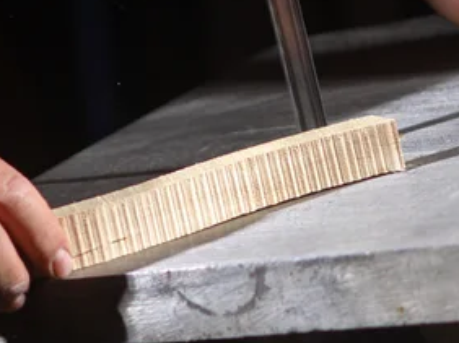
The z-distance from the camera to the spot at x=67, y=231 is 1.24 meters.
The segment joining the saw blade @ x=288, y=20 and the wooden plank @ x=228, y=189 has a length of 0.19 meters.
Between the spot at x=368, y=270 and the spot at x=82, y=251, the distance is 0.17 meters.
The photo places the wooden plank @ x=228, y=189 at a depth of 1.29 meters.
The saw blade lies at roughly 1.45 meters from the camera.
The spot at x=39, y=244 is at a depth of 1.22 meters.
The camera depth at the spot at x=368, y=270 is 1.16 meters.
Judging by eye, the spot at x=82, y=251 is 1.24 meters from the camera.
